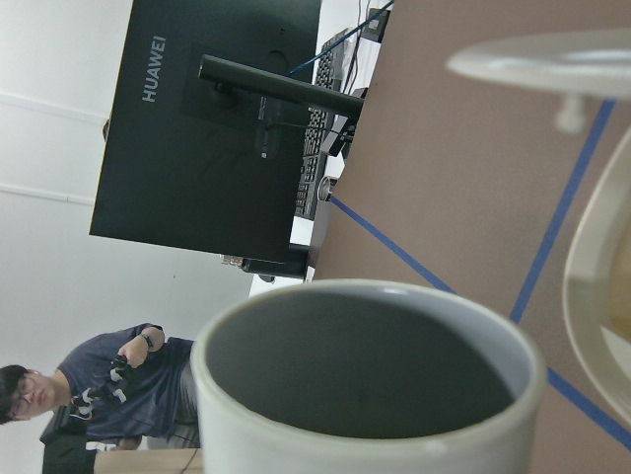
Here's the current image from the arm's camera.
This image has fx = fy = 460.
> does pixel column 556, row 162 exceed 20 cm in distance from the camera
True or false?
true
> What's the distance from my viewpoint to pixel column 413, row 310? Measure in cm.
14.8 cm
> Is pixel column 51, row 150 nearer to the camera than pixel column 424, row 169, or the other way round?
pixel column 424, row 169
> Out of pixel column 37, row 144 and pixel column 592, row 239, which one is the farther away?
pixel column 37, row 144
> Give me the depth of pixel column 257, row 180. Measure in cm.
77.8 cm
